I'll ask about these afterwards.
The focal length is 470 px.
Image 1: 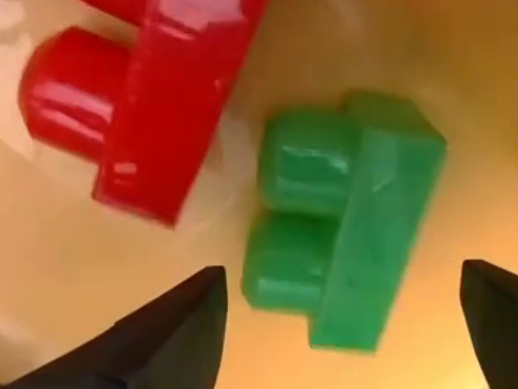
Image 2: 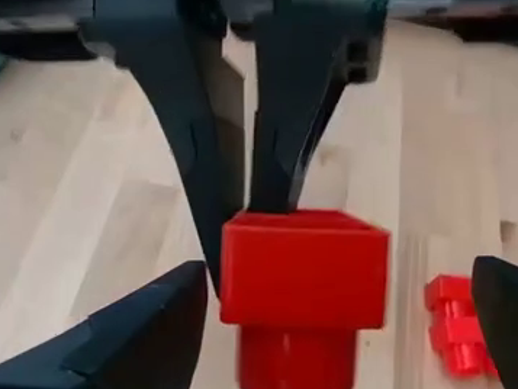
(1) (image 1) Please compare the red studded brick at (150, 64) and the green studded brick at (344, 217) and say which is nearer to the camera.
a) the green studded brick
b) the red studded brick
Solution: b) the red studded brick
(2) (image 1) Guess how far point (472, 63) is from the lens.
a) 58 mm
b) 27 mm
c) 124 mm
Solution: c) 124 mm
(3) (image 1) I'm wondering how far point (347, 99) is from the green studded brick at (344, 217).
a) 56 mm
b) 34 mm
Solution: b) 34 mm
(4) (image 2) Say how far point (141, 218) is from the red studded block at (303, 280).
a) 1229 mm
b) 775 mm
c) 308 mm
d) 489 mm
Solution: c) 308 mm
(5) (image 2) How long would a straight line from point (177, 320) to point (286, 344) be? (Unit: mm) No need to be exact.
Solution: 21 mm
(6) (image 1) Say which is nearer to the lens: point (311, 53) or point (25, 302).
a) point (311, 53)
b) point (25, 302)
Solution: a) point (311, 53)
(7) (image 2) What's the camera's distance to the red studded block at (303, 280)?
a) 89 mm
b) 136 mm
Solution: a) 89 mm
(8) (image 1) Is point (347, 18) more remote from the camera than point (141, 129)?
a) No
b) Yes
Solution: b) Yes
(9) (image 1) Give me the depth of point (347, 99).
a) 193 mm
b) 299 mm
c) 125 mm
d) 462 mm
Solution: c) 125 mm
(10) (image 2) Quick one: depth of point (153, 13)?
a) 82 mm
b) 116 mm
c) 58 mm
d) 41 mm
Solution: b) 116 mm
